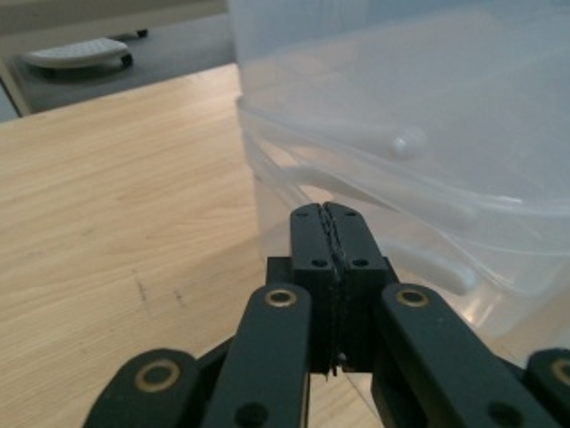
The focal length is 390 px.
Query: Find the real distance, not the image one, between the surface at [6, 275] and the surface at [312, 238]. I need it in millimeters. Reply in plain English.
Result: About 271 millimeters.
Query: Could you estimate how much farther the surface at [316, 398] is from the camera than the surface at [216, 409]? I need it in millimeters. Reply in plain English.
Result: About 169 millimeters.
Query: which is nearer, the surface at [203, 115] or the surface at [221, 323]
Reply in plain English.
Result: Looks like the surface at [221, 323].
Query: is the camera less than 58 millimeters away from the surface at [312, 238]
Result: No.
Query: In this picture, how far from the camera is the surface at [6, 275]? I need it in millimeters. Reply in plain English.
Result: Roughly 270 millimeters.
